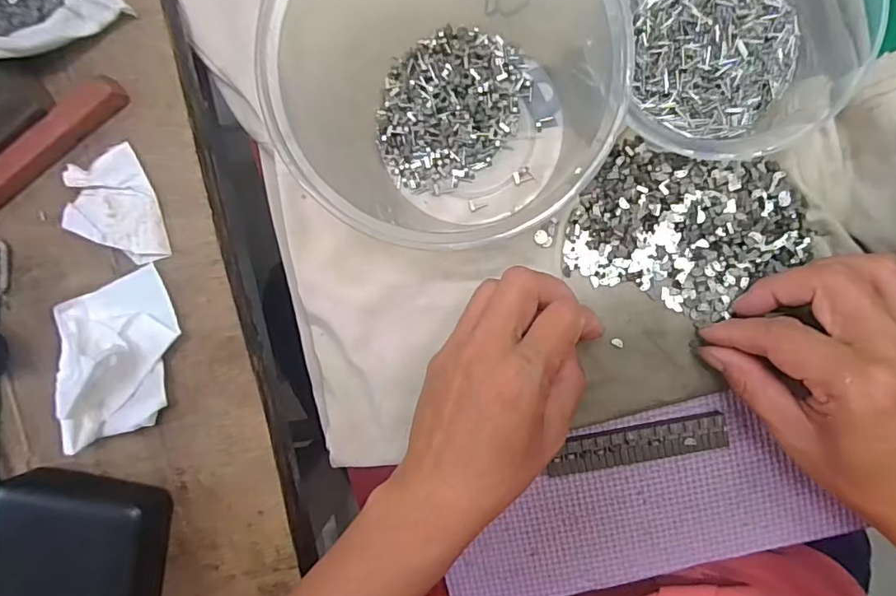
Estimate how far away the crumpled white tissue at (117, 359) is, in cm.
24.0
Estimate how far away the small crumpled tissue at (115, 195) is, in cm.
24.2
